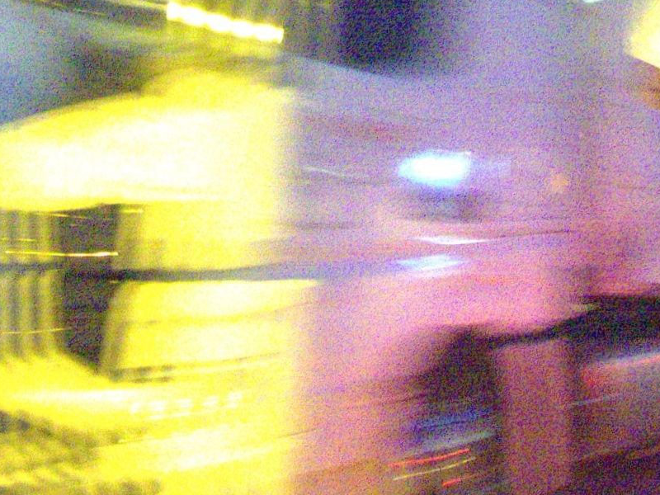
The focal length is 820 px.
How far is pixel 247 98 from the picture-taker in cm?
313

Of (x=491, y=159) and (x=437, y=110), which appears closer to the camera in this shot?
(x=437, y=110)

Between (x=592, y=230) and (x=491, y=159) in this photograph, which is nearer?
(x=491, y=159)

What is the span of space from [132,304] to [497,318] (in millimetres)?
1752

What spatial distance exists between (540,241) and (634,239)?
90cm

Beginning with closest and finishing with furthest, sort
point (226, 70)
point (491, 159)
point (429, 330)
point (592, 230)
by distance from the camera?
1. point (226, 70)
2. point (491, 159)
3. point (429, 330)
4. point (592, 230)

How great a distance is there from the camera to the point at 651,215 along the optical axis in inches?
193

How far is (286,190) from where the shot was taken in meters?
3.23

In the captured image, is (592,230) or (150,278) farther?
(592,230)

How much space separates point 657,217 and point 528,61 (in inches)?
57.0

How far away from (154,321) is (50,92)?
1525 millimetres

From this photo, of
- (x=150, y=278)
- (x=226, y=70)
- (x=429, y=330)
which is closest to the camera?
(x=226, y=70)

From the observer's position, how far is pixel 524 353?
218 inches

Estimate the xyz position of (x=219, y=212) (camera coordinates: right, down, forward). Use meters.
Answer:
(-0.42, -0.13, 3.07)

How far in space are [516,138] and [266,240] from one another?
1.59 metres

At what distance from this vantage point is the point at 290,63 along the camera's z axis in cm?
325

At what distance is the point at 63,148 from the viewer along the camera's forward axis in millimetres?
3917

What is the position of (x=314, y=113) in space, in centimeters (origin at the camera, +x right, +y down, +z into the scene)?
(-7, -52, 331)

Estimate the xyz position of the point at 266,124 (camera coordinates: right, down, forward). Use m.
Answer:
(-0.26, -0.47, 3.22)

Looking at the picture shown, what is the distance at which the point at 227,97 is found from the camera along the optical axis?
3.11 metres

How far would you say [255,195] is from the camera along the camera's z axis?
319 cm

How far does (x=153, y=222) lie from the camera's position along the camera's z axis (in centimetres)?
330

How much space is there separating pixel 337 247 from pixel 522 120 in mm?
1359
